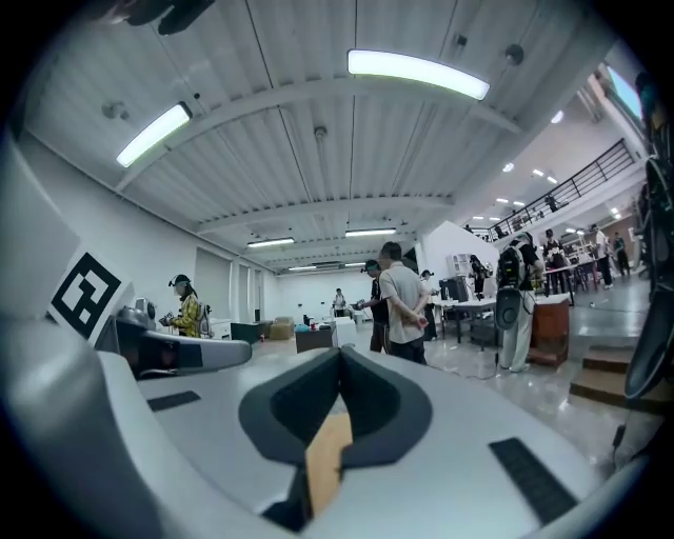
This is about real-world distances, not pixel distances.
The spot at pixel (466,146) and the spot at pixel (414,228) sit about 278 centimeters from each other.
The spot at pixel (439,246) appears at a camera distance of 422 centimeters.
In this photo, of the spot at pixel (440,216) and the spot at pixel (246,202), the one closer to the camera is the spot at pixel (246,202).
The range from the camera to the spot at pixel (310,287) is 482 centimeters.
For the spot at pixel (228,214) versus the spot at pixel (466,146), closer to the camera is the spot at pixel (466,146).
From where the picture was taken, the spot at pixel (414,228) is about 423 centimeters away.
